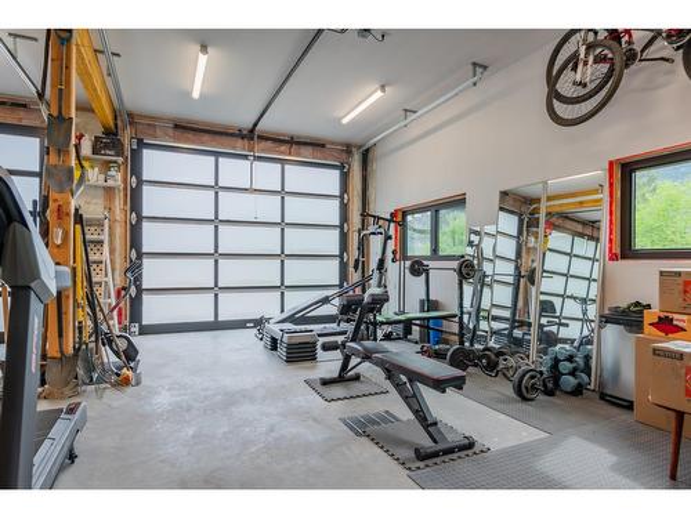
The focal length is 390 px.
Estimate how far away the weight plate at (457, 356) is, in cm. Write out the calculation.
Endpoints: (461, 345), (461, 370)
Real span ≈ 26.9 cm
Span in the image = 370 − 345 = 25 px
Depth = focal length × real span / span in the image = 390 × 26.9 / 25 = 419.6 cm
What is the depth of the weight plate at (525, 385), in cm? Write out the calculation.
Endpoints: (527, 366), (527, 401)
Real span ≈ 30.9 cm
Span in the image = 401 − 366 = 35 px
Depth = focal length × real span / span in the image = 390 × 30.9 / 35 = 344.3 cm
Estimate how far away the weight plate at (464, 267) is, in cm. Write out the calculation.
Endpoints: (465, 257), (465, 280)
Real span ≈ 27.6 cm
Span in the image = 280 − 257 = 23 px
Depth = focal length × real span / span in the image = 390 × 27.6 / 23 = 468.0 cm
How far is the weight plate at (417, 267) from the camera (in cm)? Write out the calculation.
Endpoints: (408, 268), (428, 268)
Real span ≈ 28.1 cm
Span in the image = 428 − 408 = 20 px
Depth = focal length × real span / span in the image = 390 × 28.1 / 20 = 548.0 cm
